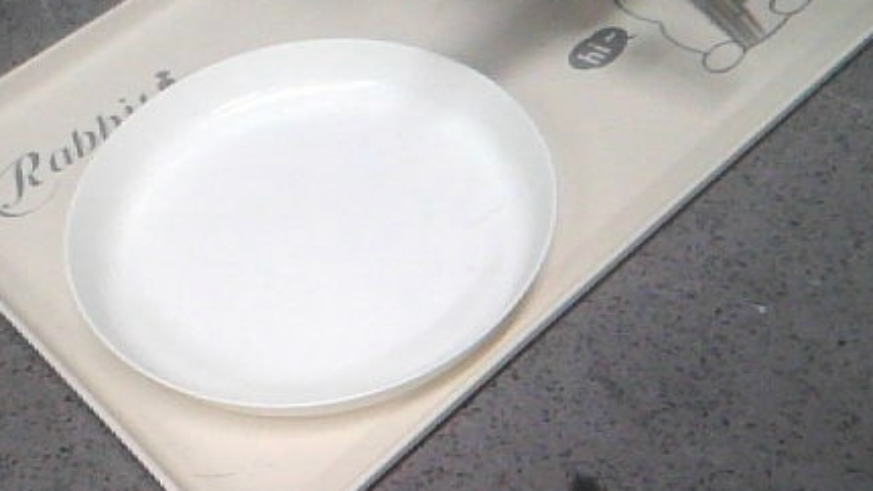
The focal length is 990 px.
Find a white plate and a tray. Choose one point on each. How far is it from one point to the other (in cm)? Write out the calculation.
White plate: at (311, 224), depth ≈ 38.6 cm
Tray: at (642, 98), depth ≈ 40.8 cm
Offset in the image plane ≈ 14.5 cm
Depth offset = 40.8 − 38.6 = 2.2 cm
Total distance = √(offset in the image plane² + depth offset²) = √(14.5² + 2.2²) = 14.7 cm
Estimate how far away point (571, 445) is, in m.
0.322
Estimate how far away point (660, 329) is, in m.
0.344
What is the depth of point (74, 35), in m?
0.463
